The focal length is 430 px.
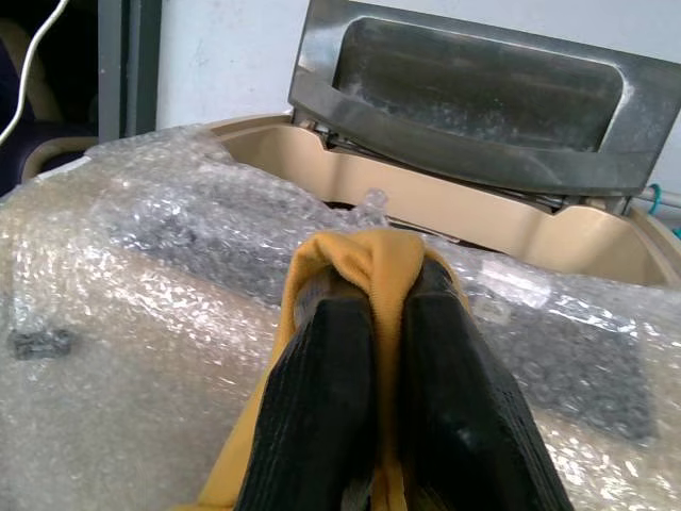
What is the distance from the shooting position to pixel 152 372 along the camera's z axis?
0.254m

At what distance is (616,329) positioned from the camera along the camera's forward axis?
22.7 centimetres

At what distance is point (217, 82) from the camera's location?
0.817 metres

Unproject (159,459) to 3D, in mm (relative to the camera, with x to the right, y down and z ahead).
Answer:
(-107, 125, 259)

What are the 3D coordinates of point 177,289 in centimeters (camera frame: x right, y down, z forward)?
(-9.1, 2.2, 24.5)

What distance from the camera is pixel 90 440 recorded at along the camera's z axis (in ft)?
0.907

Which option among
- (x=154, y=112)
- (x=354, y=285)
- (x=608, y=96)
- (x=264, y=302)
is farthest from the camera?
(x=154, y=112)

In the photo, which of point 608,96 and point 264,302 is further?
point 608,96

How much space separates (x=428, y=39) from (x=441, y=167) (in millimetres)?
154

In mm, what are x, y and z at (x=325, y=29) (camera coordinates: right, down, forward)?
(-18, -282, 557)

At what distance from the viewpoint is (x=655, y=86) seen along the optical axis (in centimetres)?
46.5

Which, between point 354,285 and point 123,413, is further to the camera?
point 123,413

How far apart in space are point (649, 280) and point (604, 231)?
13.3 centimetres

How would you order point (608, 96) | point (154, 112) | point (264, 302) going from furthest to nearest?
point (154, 112)
point (608, 96)
point (264, 302)

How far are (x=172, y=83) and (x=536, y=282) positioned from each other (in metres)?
0.819

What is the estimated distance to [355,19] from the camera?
1.788 ft

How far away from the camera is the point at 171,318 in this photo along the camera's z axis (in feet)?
0.807

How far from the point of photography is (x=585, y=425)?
19.6cm

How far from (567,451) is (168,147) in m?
0.331

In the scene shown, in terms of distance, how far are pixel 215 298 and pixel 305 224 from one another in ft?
0.219

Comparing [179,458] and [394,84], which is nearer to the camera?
[179,458]

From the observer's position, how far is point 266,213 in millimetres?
264

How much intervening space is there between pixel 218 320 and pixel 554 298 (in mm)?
182
